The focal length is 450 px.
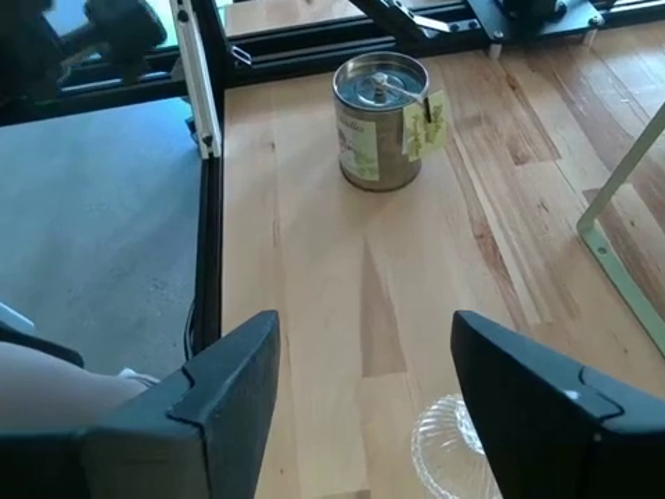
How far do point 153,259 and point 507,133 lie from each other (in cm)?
123.2

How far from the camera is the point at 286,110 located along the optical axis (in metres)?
0.485

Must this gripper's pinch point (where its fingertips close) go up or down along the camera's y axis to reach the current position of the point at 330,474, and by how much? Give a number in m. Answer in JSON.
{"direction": "down", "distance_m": 0.124}

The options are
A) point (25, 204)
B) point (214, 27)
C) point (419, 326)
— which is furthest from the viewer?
point (25, 204)

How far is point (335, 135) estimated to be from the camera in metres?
0.455

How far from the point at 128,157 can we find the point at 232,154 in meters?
1.425

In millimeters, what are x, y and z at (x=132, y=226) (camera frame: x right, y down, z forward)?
(-669, -76, 1497)

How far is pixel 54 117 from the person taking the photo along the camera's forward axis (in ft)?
1.693

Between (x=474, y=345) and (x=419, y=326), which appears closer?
(x=474, y=345)

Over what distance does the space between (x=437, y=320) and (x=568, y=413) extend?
0.277 m

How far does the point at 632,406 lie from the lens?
0.061m

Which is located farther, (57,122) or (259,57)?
(57,122)

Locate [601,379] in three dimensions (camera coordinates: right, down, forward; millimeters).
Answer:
(42, 20, 70)

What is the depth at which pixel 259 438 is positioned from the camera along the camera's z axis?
0.283ft

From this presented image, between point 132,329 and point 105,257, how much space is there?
0.299m

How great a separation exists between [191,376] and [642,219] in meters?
0.407

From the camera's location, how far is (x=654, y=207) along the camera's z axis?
0.372 m

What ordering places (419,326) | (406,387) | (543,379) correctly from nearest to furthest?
(543,379) < (406,387) < (419,326)

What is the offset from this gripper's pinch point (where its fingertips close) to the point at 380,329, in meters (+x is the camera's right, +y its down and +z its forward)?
(0.025, 0.041, 0.227)

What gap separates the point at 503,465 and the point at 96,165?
187.9cm

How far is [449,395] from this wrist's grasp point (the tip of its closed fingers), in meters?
0.222

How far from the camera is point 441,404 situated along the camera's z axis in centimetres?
30.2

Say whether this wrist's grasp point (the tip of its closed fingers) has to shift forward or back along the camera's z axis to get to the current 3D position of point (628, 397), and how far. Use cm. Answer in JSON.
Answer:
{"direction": "back", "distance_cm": 4.5}

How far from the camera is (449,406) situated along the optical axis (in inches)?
11.83

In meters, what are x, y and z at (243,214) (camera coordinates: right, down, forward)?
(-0.081, -0.032, 0.410)

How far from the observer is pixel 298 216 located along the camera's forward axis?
402 millimetres

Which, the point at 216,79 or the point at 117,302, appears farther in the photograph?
the point at 117,302
